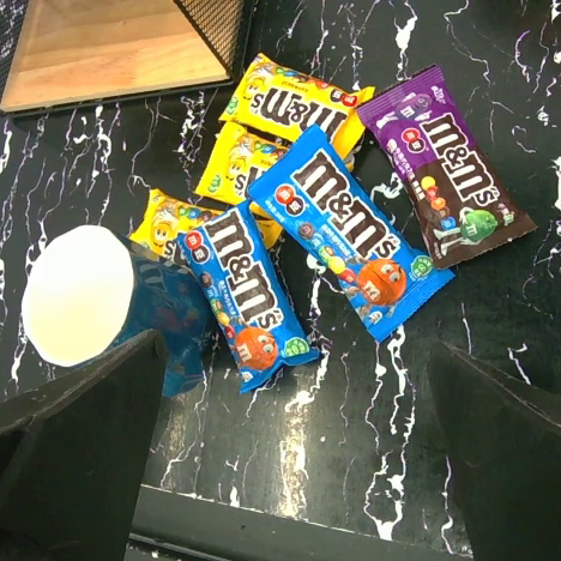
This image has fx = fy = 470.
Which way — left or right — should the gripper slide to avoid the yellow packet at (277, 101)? right
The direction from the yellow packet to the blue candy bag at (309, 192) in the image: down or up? down
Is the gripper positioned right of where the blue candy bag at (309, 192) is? Nope.
